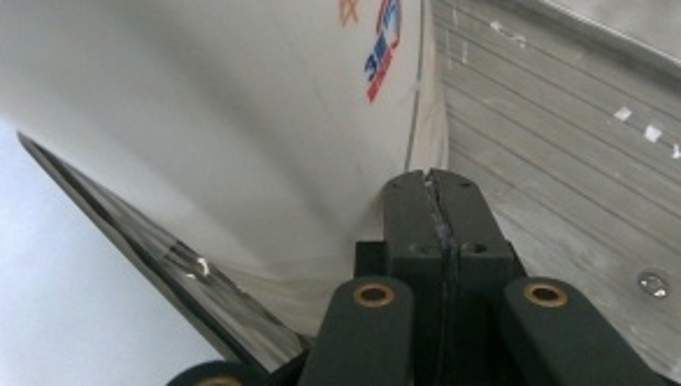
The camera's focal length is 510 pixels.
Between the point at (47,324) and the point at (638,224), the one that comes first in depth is the point at (638,224).
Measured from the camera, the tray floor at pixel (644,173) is 15 centimetres away.
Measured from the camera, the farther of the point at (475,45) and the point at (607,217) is the point at (475,45).
